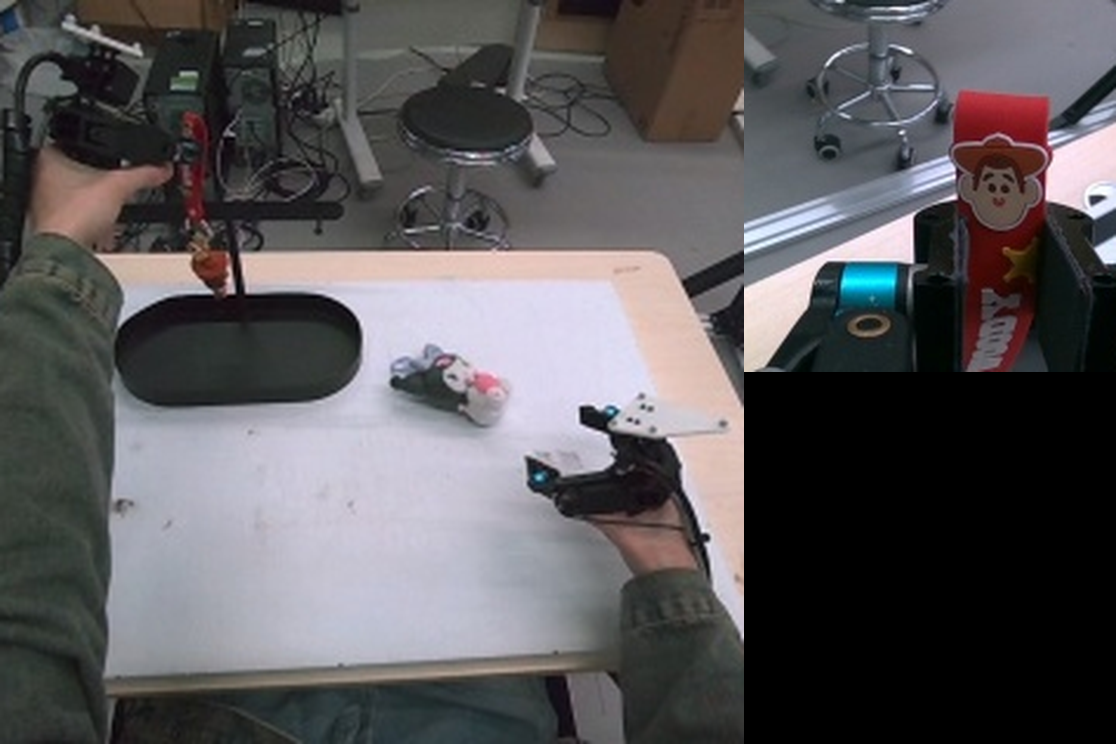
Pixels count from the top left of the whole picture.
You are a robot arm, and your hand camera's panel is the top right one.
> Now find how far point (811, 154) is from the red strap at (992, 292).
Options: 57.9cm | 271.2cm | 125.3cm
125.3cm
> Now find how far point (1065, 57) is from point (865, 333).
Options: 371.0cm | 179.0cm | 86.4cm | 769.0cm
179.0cm
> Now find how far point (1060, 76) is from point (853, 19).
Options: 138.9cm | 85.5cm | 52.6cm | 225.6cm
85.5cm
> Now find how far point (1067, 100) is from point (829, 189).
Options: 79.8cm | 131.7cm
79.8cm
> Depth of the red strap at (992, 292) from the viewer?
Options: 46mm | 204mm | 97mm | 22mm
97mm
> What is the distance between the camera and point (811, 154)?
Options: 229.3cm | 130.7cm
130.7cm
